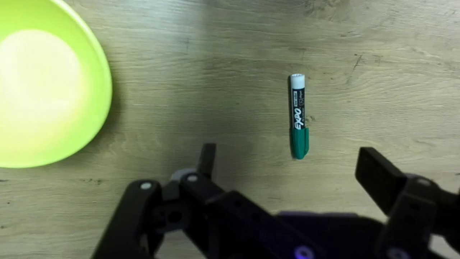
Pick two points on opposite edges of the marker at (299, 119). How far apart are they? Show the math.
Actual span ≈ 12.2 cm
Edges: (298, 73), (301, 159)
Span in pixels = √((301 − 298)² + (159 − 73)²) = 86 px
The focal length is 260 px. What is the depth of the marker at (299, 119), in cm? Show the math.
Depth = focal length × actual span / span in pixels = 260 × 12.2 / 86 = 36.9 cm
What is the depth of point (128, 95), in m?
0.321
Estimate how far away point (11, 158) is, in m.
0.269
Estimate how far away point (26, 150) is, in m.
0.279
